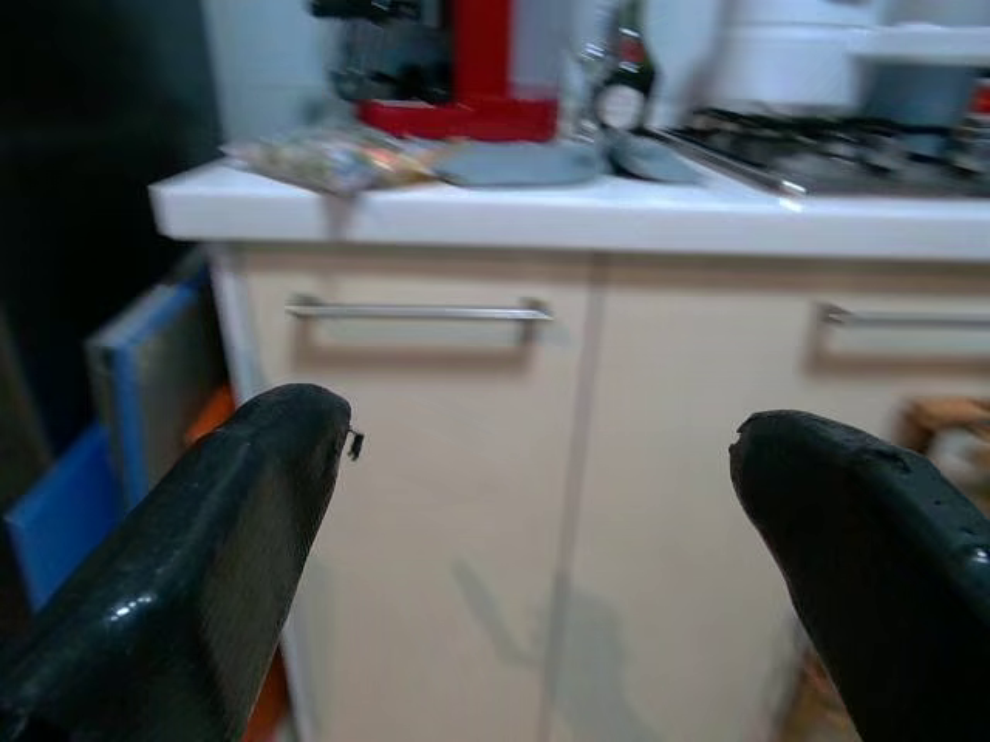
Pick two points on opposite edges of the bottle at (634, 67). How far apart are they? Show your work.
True size ≈ 6.0 cm
Edge pixels: (613, 62), (655, 72)
Size in pixels = √((655 − 613)² + (72 − 62)²) = 43 px
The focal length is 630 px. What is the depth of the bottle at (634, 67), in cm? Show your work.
Distance = focal length × true size ÷ size in pixels = 630 × 6.0 ÷ 43 = 87.9 cm
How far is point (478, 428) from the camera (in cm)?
56.6
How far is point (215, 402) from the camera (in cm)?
51.8
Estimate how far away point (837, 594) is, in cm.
7.7
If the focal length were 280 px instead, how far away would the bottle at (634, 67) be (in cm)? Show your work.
Distance = focal length × true size ÷ size in pixels = 280 × 6.0 ÷ 43 = 39.1 cm
